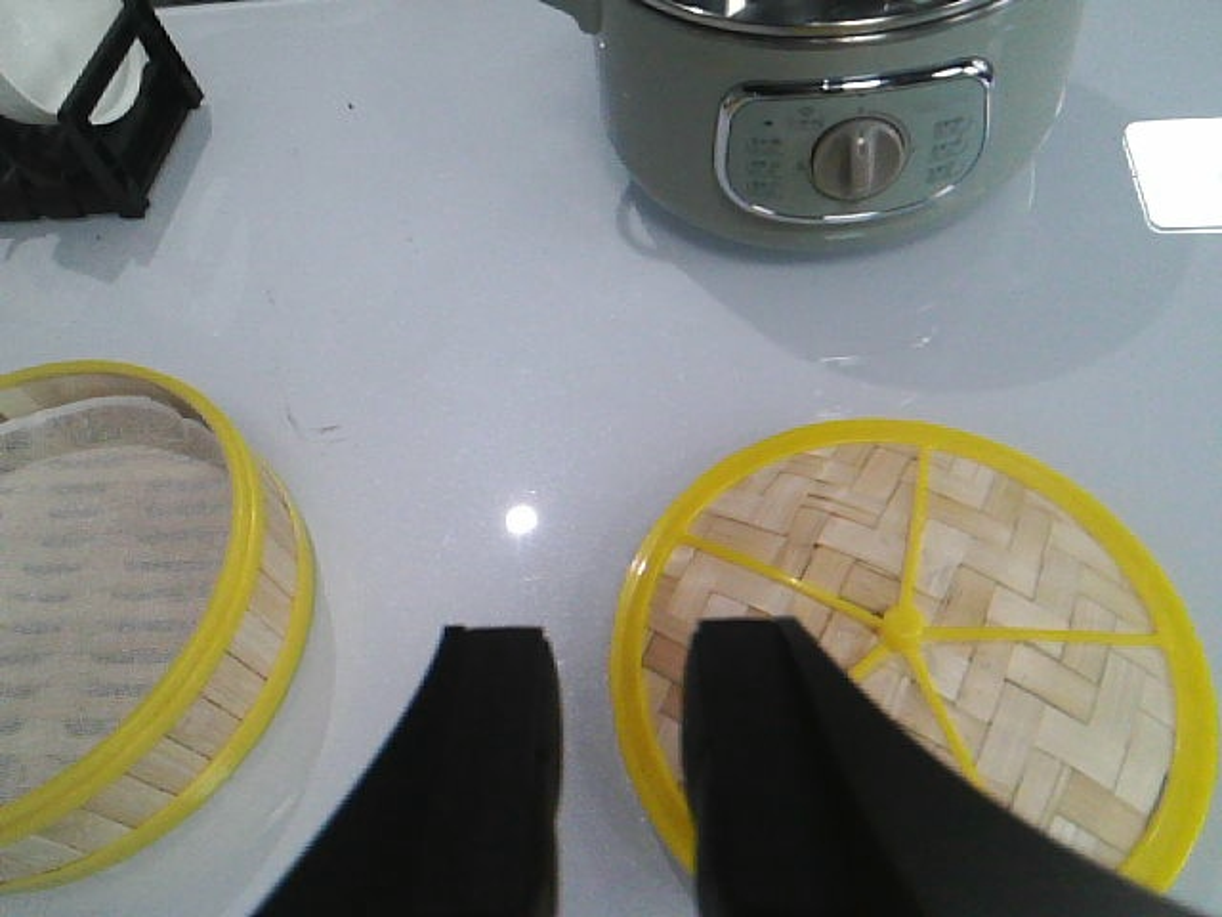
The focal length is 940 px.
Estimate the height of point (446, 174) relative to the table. It's 0.0 cm up.
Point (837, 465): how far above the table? It's 2.5 cm up.
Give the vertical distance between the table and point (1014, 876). It's 30.3 cm up.
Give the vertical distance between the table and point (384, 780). Its height is 29.5 cm.
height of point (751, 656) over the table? It's 27.7 cm up.
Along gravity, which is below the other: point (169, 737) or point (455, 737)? It's point (169, 737).
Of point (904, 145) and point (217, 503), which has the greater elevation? It's point (904, 145).
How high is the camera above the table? The camera is at 37.8 cm.
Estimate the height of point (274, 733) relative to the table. It's 0.0 cm up.
